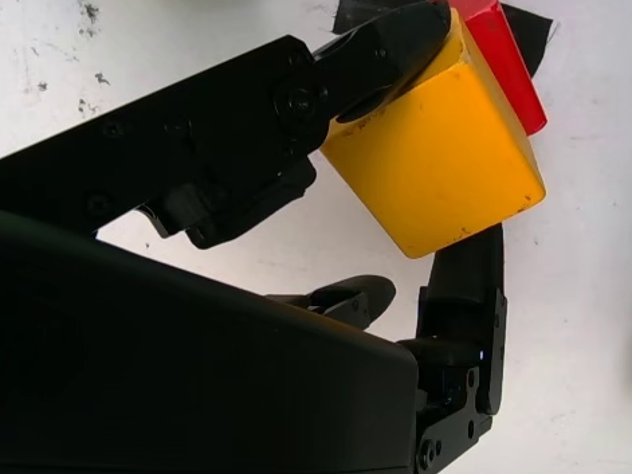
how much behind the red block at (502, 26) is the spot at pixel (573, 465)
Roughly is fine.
Approx. 220 millimetres
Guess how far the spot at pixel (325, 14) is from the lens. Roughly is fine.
Approx. 215 millimetres
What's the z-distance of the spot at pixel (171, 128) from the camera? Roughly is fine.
Approx. 80 millimetres
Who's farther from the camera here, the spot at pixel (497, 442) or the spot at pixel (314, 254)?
The spot at pixel (497, 442)
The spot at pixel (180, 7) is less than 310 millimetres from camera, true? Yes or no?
Yes
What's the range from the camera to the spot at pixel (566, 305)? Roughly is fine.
Approx. 289 millimetres
